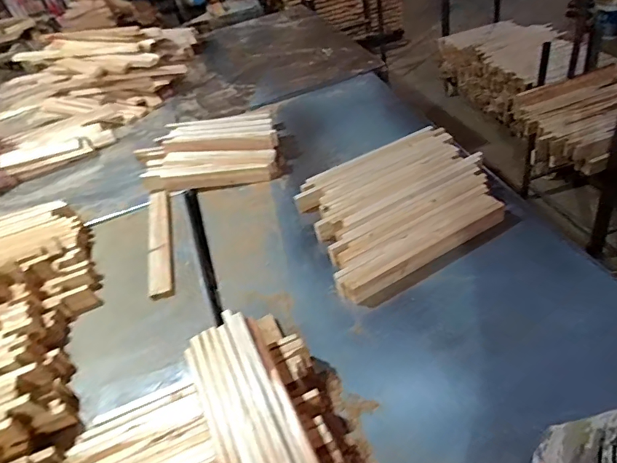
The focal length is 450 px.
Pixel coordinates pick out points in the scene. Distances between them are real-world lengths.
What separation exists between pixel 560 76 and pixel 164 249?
205.2cm

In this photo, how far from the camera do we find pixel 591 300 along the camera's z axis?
39.43 inches

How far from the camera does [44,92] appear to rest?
2367 mm

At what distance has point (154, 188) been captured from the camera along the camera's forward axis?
1.615 m

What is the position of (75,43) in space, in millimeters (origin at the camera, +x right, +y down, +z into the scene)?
(-1093, -888, 2251)

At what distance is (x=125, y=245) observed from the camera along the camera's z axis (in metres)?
1.488

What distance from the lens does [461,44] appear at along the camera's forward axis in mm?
2620

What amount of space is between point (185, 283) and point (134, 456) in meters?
0.474

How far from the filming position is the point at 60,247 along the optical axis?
141.4 centimetres

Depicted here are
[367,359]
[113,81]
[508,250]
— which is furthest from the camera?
[113,81]

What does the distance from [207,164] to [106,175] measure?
467mm

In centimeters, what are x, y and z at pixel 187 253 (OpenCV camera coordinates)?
(-35.3, 6.5, 137.1)

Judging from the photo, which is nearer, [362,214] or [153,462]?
[153,462]

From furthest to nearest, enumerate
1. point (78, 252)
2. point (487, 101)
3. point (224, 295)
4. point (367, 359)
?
point (487, 101)
point (78, 252)
point (224, 295)
point (367, 359)

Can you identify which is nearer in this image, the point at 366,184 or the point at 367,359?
the point at 367,359

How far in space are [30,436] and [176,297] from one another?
417 millimetres

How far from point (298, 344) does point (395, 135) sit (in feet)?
3.561

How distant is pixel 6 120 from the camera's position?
2375 millimetres

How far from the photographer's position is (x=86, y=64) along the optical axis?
2.210m

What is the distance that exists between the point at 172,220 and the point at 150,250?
0.370 ft

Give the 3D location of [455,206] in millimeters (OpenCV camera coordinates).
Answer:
(411, -70, 1234)

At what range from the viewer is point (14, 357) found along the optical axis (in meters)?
1.069
